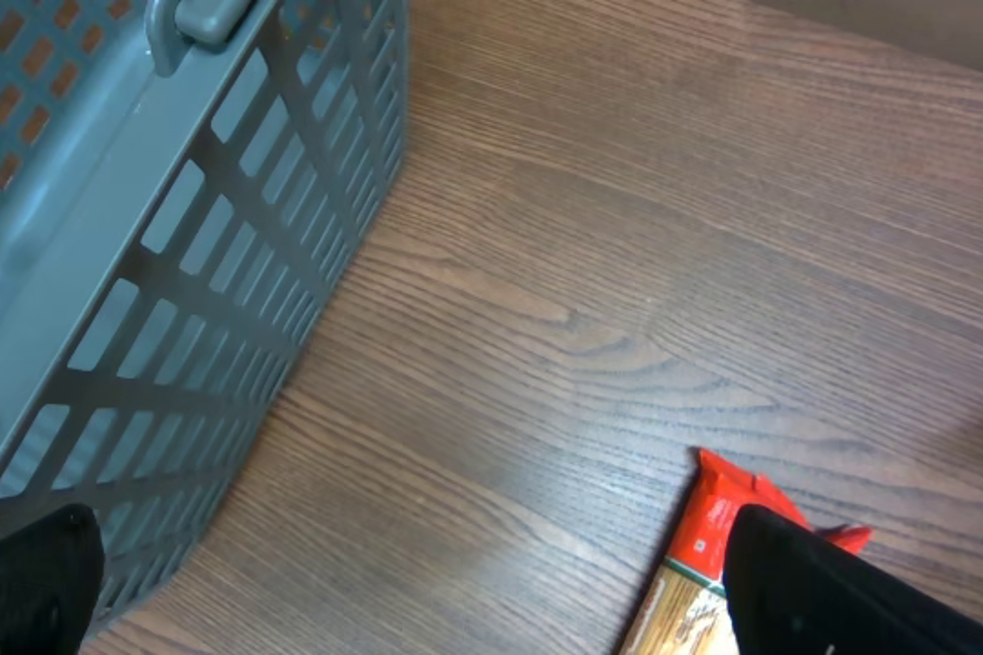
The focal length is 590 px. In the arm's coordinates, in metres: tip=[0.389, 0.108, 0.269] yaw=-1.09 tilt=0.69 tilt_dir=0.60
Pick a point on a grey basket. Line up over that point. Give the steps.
Grey basket: at (104, 182)
Going straight down, the gripper lands at: (445, 486)
Error right in the picture ≈ -0.073 m
Error up in the picture ≈ 0.075 m
Picture right, in the arm's axes = (cos(yaw), sin(yaw)) = (cos(-1.09), sin(-1.09)) = (0.462, -0.887)
Picture up, in the arm's axes = (-sin(yaw), cos(yaw)) = (0.887, 0.462)
Move = error right × picture right + error up × picture up = -0.073 × (0.462, -0.887) + 0.075 × (0.887, 0.462) = (0.033, 0.099) m
Goal = tip + move = (0.389, 0.108) + (0.033, 0.099) = (0.422, 0.207) m
Length of the move = √(0.033² + 0.099²) = 0.104 m
Already lined up (within 0.02 m)? 0.104 ≥ 0.02, so no
